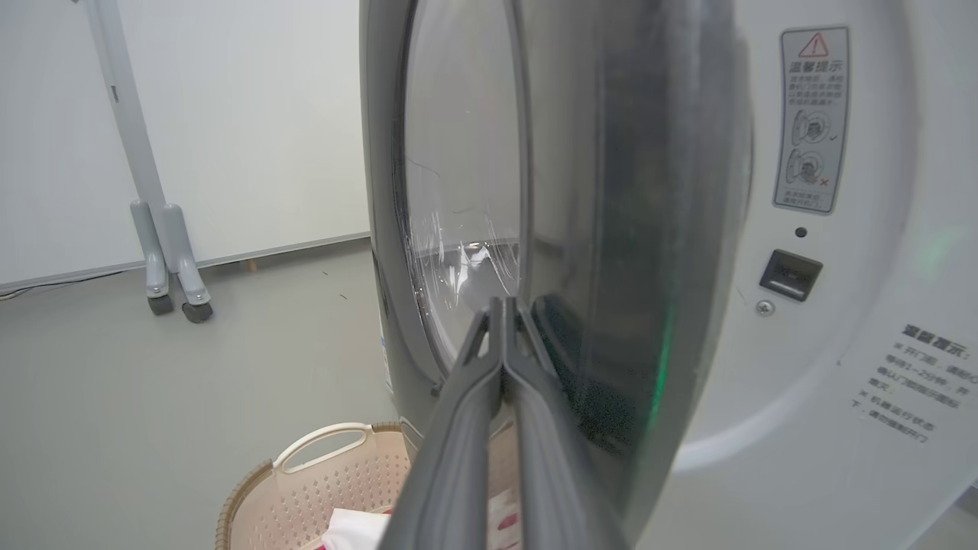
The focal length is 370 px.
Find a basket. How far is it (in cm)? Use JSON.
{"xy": [280, 505], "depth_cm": 41.3}
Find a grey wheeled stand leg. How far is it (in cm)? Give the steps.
Location: (157, 277)
Edge pixels: (141, 200), (163, 313)
Span in the image = √((163 - 141)² + (313 - 200)²) = 115 px
Actual span ≈ 30.4 cm
Depth = focal length × actual span / span in the image = 370 × 30.4 / 115 = 97.8 cm
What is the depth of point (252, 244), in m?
1.103
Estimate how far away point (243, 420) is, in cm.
65.8
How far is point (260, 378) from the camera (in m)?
0.763
